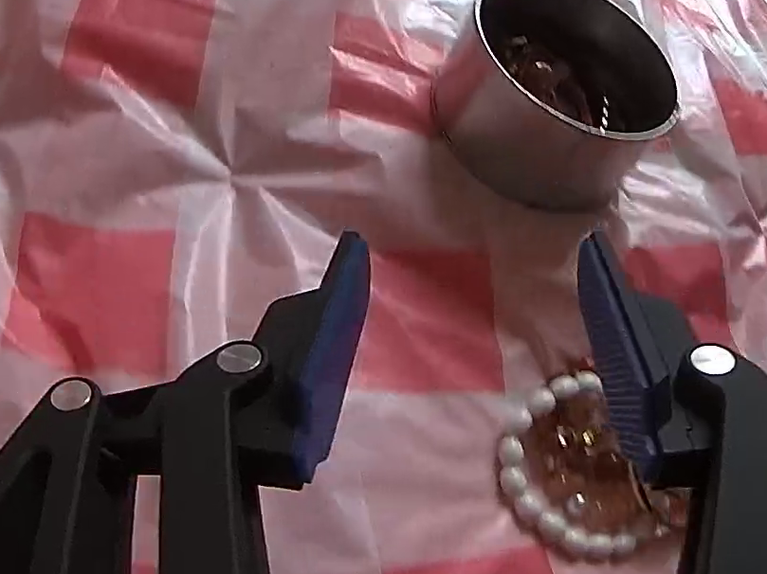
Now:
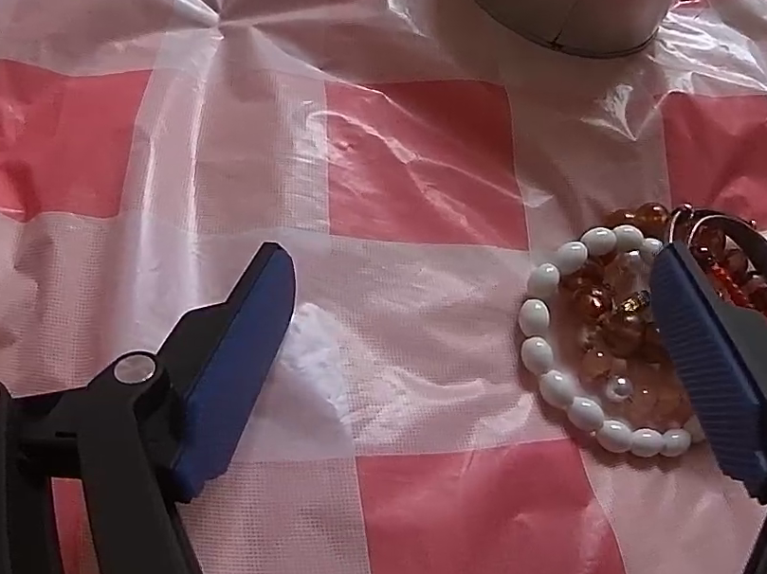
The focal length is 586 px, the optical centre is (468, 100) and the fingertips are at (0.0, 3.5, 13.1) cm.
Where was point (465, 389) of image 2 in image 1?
[456, 511]
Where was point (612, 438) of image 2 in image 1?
[573, 544]
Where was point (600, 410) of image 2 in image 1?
[563, 522]
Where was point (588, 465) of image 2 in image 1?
[553, 564]
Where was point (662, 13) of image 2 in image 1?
[626, 174]
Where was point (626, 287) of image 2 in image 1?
[585, 421]
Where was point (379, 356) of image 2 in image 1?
[391, 488]
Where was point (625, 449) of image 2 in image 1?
[583, 551]
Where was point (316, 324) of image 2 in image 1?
[340, 464]
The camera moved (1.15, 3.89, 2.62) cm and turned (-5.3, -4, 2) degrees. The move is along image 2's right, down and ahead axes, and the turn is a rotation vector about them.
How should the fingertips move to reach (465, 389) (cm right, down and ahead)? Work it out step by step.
In image 1: (456, 511)
Lens distortion: too large to triangulate
Depth by eye ≈ 12.2 cm
Right of the camera ≈ -0.1 cm
Down from the camera ≈ 6.6 cm
From the fingertips = (right, down, depth) - fingertips = (-0.1, 6.6, 12.2) - (0.0, 3.5, 13.1) = (-0.1, 3.1, -0.9) cm
Would the fingertips close on that exact spot? no
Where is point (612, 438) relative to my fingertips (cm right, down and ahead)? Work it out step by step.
In image 1: (573, 544)
Lens distortion: too large to triangulate
Depth by eye ≈ 12.3 cm
Right of the camera ≈ 3.5 cm
Down from the camera ≈ 8.3 cm
From the fingertips = (right, down, depth) - fingertips = (3.5, 8.3, 12.3) - (0.0, 3.5, 13.1) = (3.5, 4.8, -0.8) cm
Would the fingertips close on that exact spot? no
